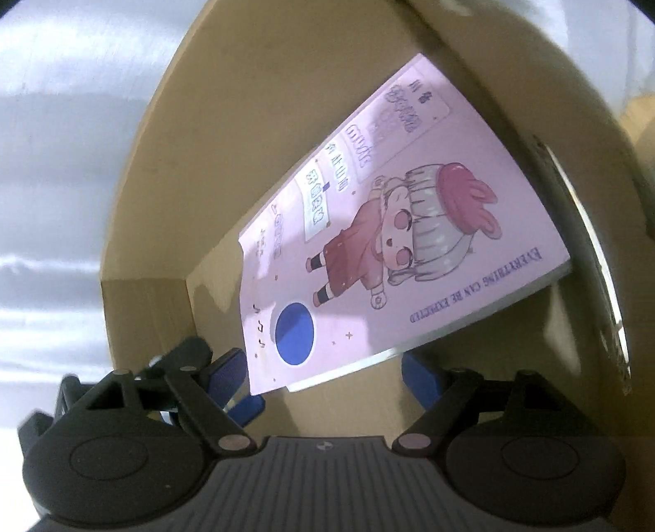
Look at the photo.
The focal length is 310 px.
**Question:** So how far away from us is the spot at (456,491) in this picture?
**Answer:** I'd estimate 0.038 m.

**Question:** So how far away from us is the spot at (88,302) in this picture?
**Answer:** I'd estimate 0.287 m.

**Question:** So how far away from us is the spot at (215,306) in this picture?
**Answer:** I'd estimate 0.259 m.

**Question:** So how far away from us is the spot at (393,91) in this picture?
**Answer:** I'd estimate 0.126 m.

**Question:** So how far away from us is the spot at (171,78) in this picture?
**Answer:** I'd estimate 0.103 m.

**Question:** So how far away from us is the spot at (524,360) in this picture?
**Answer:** I'd estimate 0.100 m.

